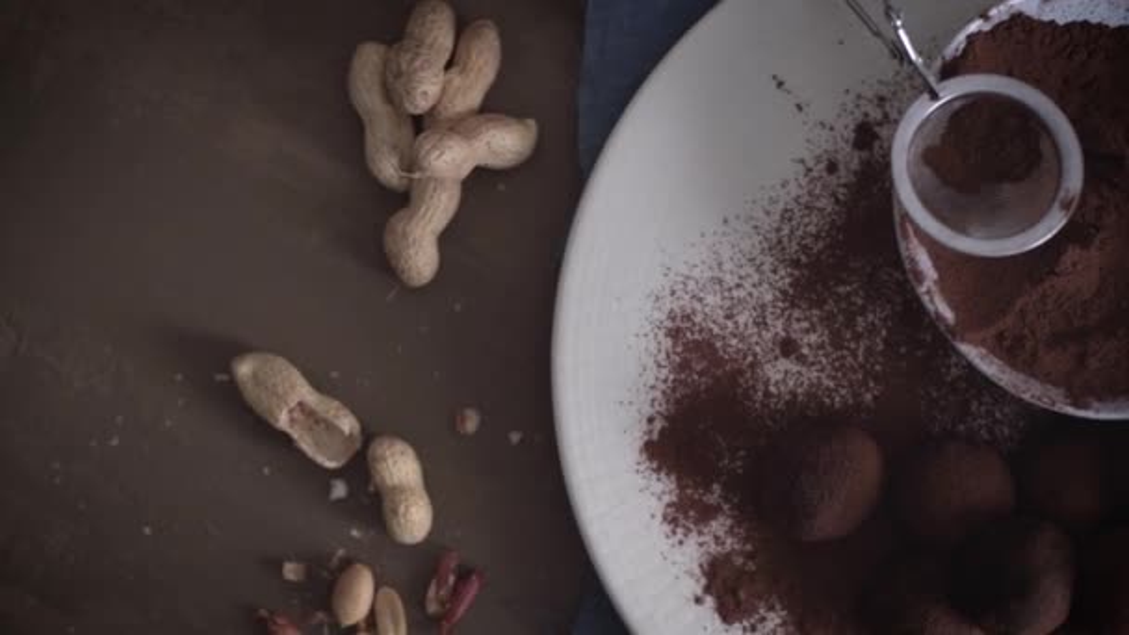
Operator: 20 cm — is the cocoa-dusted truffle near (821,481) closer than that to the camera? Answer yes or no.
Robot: No
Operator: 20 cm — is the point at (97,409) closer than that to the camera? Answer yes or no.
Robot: No
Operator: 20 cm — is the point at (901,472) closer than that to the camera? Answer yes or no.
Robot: No
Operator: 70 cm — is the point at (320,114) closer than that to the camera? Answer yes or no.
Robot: Yes
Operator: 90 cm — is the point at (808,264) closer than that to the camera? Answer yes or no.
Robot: Yes
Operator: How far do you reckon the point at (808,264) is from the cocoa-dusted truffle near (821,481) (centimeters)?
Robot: About 5.7 cm
